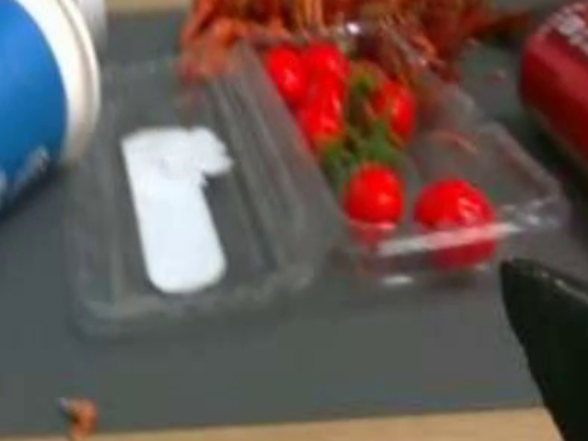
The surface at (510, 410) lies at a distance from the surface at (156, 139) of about 213 millimeters.
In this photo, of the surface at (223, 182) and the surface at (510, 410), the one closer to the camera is the surface at (510, 410).
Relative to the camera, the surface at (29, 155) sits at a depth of 329 millimeters.
